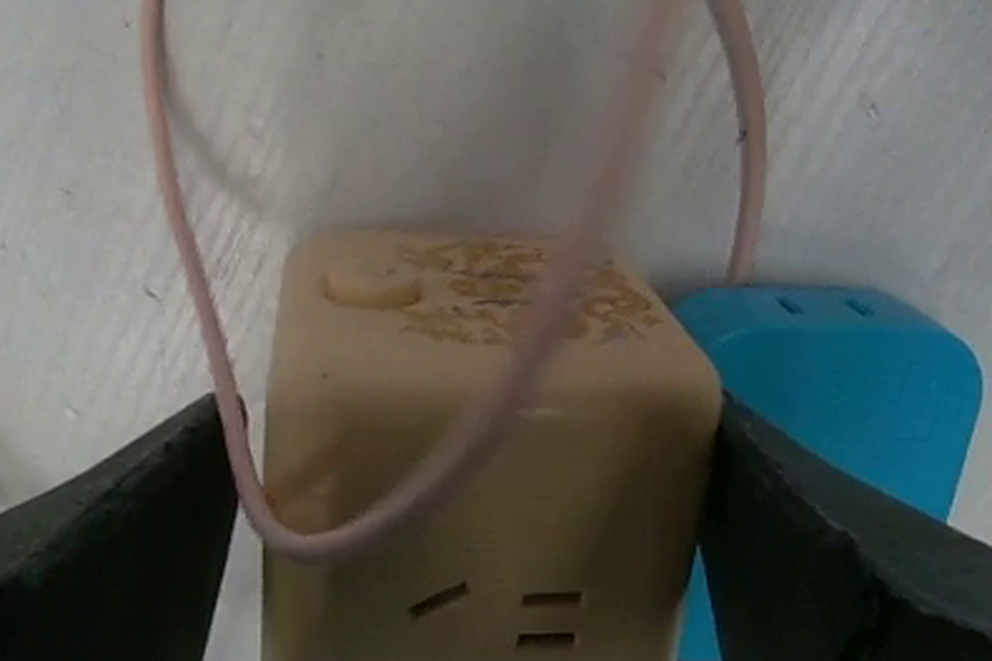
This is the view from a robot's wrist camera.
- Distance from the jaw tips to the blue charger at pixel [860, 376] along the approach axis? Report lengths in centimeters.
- 0.5 centimeters
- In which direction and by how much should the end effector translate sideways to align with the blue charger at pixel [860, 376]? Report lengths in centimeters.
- Right by 6.2 centimeters
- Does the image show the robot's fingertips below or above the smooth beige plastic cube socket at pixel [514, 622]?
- Above
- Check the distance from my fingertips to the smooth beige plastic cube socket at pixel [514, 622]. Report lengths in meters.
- 0.036 meters
